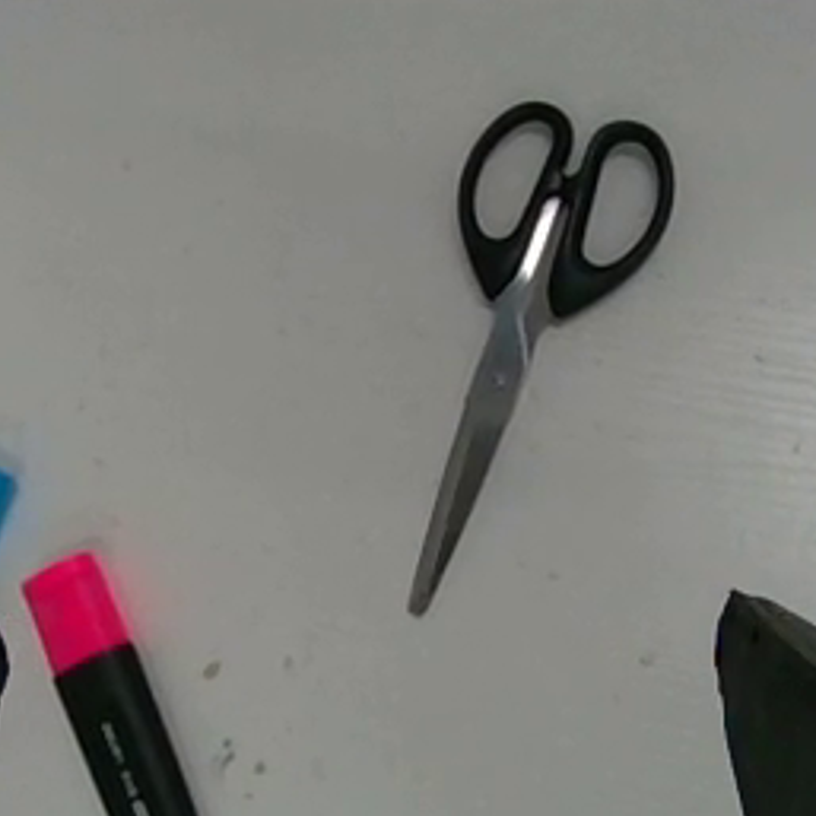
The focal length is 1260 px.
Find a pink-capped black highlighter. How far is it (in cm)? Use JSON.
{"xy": [100, 681], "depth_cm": 37.2}
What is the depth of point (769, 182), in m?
0.365
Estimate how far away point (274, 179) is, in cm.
40.8
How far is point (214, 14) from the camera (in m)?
0.428
